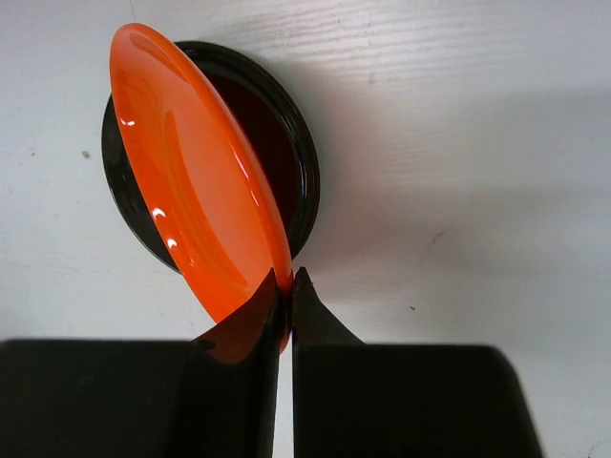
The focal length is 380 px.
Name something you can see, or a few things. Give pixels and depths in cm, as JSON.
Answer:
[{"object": "orange-red plate", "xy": [191, 163], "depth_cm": 19.1}, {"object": "black plate", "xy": [285, 153], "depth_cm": 20.3}]

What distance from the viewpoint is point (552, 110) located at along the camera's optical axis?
0.171 meters

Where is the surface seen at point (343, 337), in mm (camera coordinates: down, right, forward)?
(22, 8, 82)

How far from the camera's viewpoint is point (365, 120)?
200 mm

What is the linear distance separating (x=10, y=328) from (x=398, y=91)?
0.459 m

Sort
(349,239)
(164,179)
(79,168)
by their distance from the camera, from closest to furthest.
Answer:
(164,179), (349,239), (79,168)

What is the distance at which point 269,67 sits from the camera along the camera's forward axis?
206 millimetres

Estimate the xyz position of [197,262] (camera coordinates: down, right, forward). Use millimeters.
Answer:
(16, -63, 217)

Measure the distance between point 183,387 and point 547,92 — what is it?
0.199 meters

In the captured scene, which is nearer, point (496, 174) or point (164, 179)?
point (496, 174)

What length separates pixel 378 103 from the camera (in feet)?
0.639

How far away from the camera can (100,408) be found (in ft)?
0.098

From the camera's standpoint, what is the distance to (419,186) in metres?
0.204

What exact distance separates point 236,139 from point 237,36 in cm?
11.5

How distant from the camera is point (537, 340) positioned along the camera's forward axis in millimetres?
214

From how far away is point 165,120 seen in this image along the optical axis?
0.187 m

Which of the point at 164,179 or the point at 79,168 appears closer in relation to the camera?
the point at 164,179

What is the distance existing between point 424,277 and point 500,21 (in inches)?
5.30
